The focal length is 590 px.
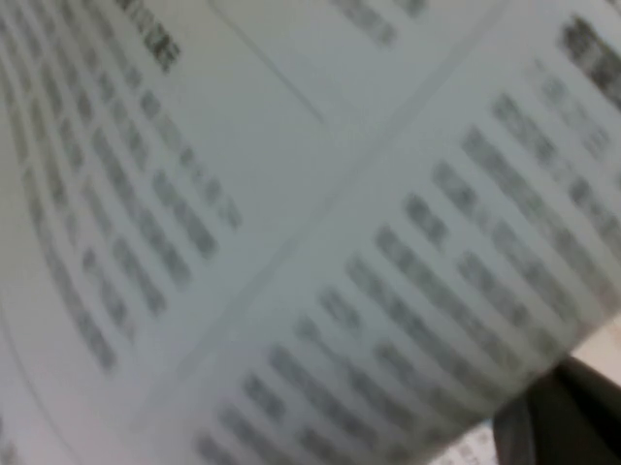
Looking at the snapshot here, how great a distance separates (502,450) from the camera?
0.12 meters

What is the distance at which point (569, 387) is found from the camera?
0.10 meters

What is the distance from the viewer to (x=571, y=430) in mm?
88

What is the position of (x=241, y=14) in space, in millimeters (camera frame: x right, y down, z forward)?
(-13, -46, 117)

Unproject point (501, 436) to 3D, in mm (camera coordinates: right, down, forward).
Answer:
(38, 38, 117)

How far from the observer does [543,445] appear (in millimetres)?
85

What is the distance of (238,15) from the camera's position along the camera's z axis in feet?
0.39

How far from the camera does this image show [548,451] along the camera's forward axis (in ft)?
0.27

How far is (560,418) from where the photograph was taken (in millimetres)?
91

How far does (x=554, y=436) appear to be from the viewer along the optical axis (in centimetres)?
8.6

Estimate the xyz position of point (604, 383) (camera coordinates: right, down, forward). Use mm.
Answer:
(52, 24, 103)

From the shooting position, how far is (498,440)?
118mm
